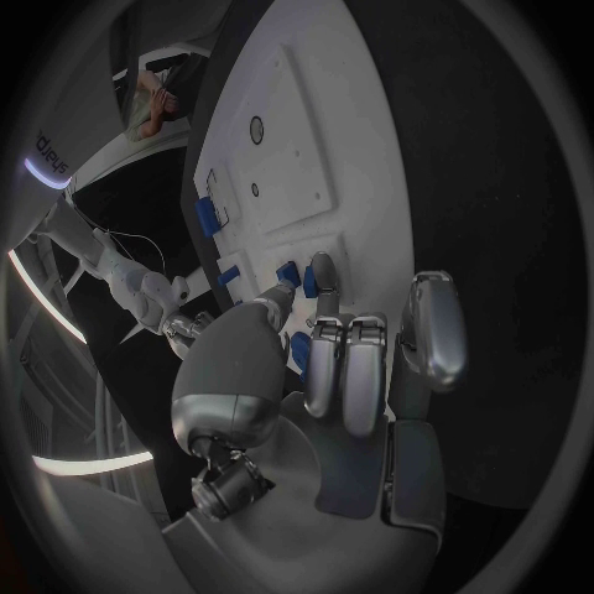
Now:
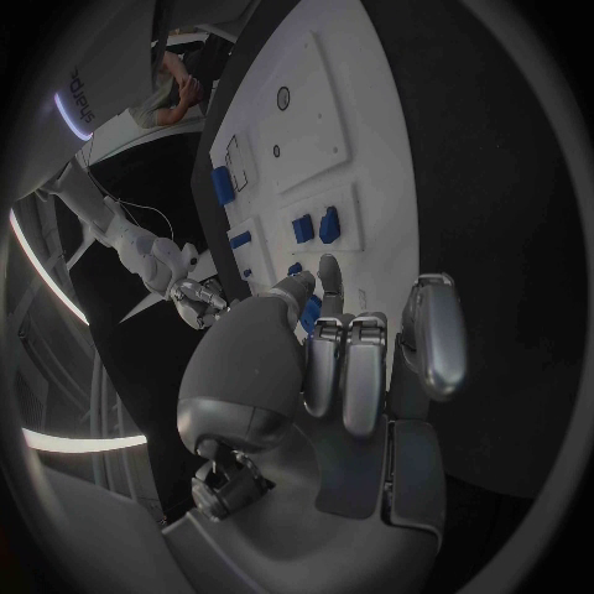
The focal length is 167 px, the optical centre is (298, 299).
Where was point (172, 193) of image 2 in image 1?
[165, 211]
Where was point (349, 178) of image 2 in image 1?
[335, 228]
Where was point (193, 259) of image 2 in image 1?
[183, 293]
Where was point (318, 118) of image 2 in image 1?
[296, 155]
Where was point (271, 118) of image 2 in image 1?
[246, 151]
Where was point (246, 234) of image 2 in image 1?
[235, 269]
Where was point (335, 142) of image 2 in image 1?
[317, 187]
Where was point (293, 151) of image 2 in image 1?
[272, 192]
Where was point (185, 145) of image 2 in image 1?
[174, 162]
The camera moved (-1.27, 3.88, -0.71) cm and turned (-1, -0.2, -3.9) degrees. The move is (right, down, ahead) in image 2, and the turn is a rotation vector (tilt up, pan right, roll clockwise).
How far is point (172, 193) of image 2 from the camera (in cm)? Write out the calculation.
In image 1: (165, 211)
Lens distortion: too large to triangulate
Estimated depth: about 121.2 cm
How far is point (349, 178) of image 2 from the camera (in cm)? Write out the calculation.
In image 1: (335, 228)
Lens distortion: too large to triangulate
Estimated depth: about 12.4 cm
